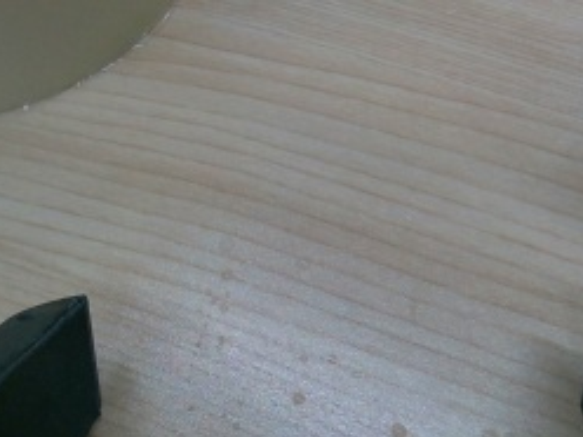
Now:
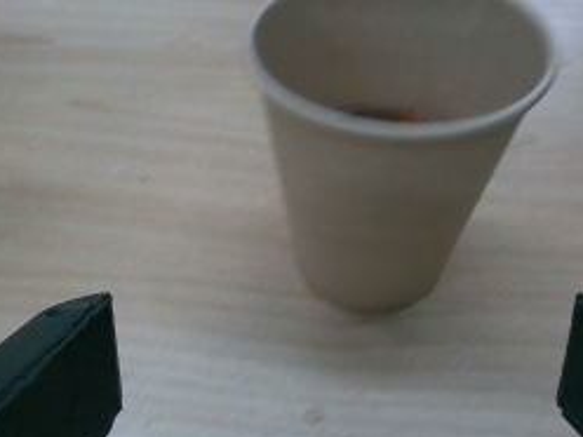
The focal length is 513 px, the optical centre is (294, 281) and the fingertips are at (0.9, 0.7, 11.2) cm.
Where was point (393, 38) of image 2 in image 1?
out of view
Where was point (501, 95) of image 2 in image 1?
out of view
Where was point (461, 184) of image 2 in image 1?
out of view
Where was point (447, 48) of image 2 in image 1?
out of view
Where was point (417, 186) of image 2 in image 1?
out of view
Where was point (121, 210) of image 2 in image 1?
[410, 5]
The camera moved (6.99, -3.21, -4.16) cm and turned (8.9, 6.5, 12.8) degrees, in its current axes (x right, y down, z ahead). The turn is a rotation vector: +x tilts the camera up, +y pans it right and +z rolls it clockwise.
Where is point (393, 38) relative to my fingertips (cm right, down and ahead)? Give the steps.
Match in image 1: out of view, so can't triangulate
Estimated depth ≈ 15.4 cm
Right of the camera = (x - centre x) × depth / focal length = (393 - 294) × 15.4 / 513 = 3.0 cm
Down from the camera = (y - centre y) × depth / focal length = (38 - 281) × 15.4 / 513 = -7.3 cm
Offset = (right, down, depth) - fingertips = (3.0, -7.3, 15.4) - (0.9, 0.7, 11.2) = (2.1, -8.0, 4.2) cm
Between the fingers? no
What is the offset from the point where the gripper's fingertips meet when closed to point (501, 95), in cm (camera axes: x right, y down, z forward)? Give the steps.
Match in image 1: out of view, so can't triangulate
Estimated depth ≈ 14.5 cm
Right of the camera = (x - centre x) × depth / focal length = (501 - 294) × 14.5 / 513 = 5.9 cm
Down from the camera = (y - centre y) × depth / focal length = (95 - 281) × 14.5 / 513 = -5.3 cm
Offset = (right, down, depth) - fingertips = (5.9, -5.3, 14.5) - (0.9, 0.7, 11.2) = (5.0, -6.0, 3.3) cm
Between the fingers? no
